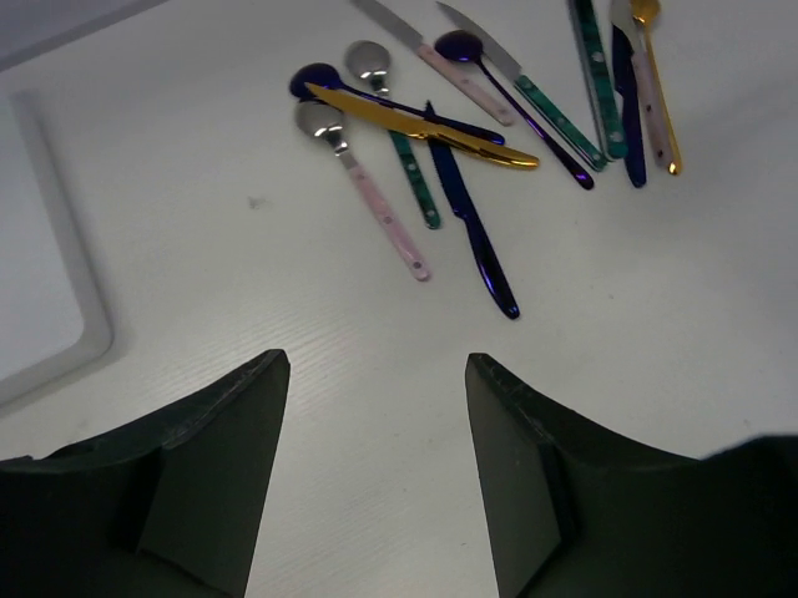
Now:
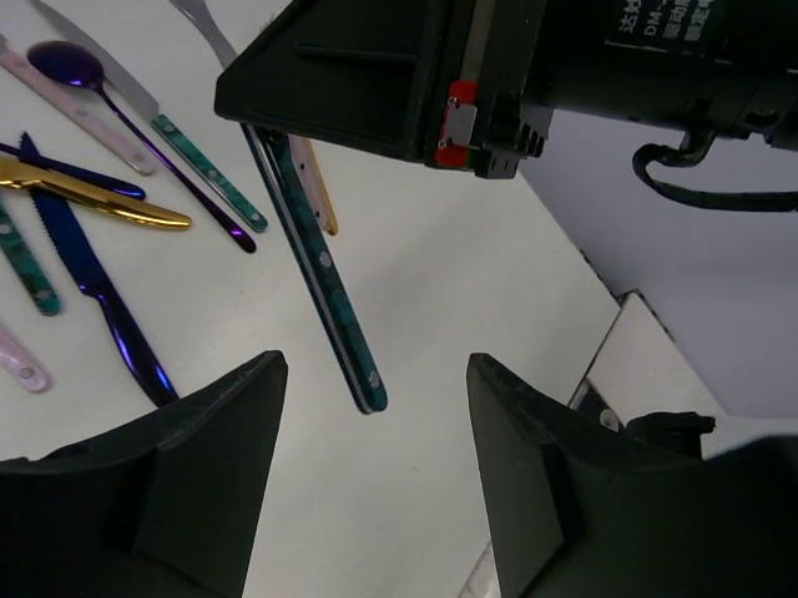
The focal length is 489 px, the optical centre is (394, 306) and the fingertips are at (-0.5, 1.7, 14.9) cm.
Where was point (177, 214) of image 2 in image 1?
[528, 156]
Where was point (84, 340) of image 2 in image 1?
[453, 248]
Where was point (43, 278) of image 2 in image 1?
[431, 202]
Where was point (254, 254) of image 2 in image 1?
[592, 191]
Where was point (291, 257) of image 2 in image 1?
[626, 194]
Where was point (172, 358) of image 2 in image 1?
[514, 270]
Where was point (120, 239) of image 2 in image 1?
[486, 177]
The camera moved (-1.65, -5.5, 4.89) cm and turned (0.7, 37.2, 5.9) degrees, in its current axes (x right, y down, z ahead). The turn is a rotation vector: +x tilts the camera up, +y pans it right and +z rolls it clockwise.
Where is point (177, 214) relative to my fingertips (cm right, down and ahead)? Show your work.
In image 1: (528, 156)
Lens distortion: small
With the camera's turn undone = (528, 156) rotated by (-0.7, -37.2, -5.9) degrees = (181, 159)
Shift in y = 159 - 214 = -55 px
Pixels from centre = 159 - 306 = -147 px
Depth = (focal length * move down - pixels from centre * move ahead) / shift = (489 * (-5.5) - (-147) * 4.89) / (-55) = (-2689.5 - (-718.83)) / (-55) = -1970.67 / (-55) = 35.8 cm
Right of the camera = (x - centre x) * depth / focal length = (177 - 394) * 35.8 / 489 = -15.9 cm
Down from the camera = (y - centre y) * depth / focal length = (214 - 306) * 35.8 / 489 = -6.7 cm
From the fingertips = (right, down, depth) - fingertips = (-15.9, -6.7, 35.8) - (-0.5, 1.7, 14.9) = (-15.4, -8.4, 20.9) cm
Between the fingers? no
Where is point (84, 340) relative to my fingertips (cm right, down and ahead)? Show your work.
In image 1: (453, 248)
Lens distortion: small
With the camera's turn undone = (453, 248) rotated by (-0.7, -37.2, -5.9) degrees = (101, 258)
Shift in y = 258 - 340 = -82 px
Pixels from centre = 258 - 306 = -48 px
Depth = (focal length * move down - pixels from centre * move ahead) / shift = (489 * (-5.5) - (-48) * 4.89) / (-82) = (-2689.5 - (-234.72)) / (-82) = -2454.78 / (-82) = 29.9 cm
Right of the camera ≈ -19.2 cm
Down from the camera ≈ 2.1 cm
From the fingertips = (right, down, depth) - fingertips = (-19.2, 2.1, 29.9) - (-0.5, 1.7, 14.9) = (-18.7, 0.4, 15.0) cm
Between the fingers? no
